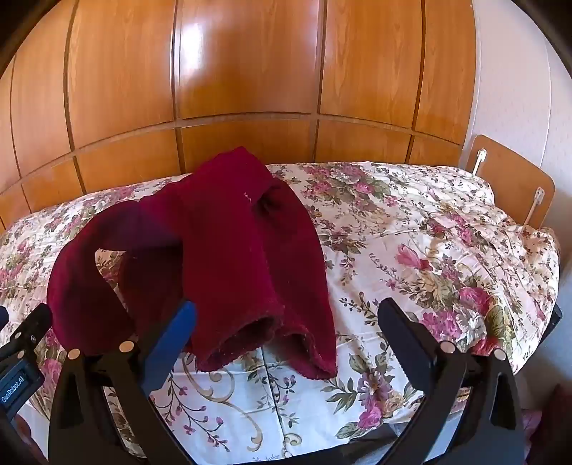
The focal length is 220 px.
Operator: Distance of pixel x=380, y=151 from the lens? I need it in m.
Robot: 0.668
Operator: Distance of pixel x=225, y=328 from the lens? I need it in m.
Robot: 0.115
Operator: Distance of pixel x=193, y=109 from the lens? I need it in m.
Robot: 0.471
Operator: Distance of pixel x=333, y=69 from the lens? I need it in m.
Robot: 0.471
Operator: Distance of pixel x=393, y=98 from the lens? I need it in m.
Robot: 0.547
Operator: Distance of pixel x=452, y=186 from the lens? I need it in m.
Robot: 0.570
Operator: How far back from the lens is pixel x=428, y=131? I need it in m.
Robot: 0.641
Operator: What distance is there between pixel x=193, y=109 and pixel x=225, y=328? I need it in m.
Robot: 0.575
